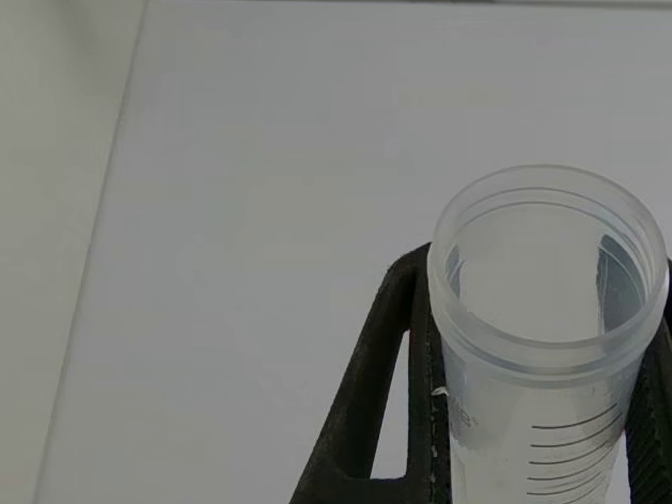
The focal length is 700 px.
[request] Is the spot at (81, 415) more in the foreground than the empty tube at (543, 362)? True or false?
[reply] false
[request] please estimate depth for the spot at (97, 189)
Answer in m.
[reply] Roughly 0.374 m.
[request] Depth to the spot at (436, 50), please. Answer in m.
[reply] I'd say 0.375 m.
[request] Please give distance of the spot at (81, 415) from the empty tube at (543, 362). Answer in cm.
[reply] Somewhere around 26.9 cm.
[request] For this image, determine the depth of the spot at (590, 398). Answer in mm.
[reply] The depth is 124 mm.
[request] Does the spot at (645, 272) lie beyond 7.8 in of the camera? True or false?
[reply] false
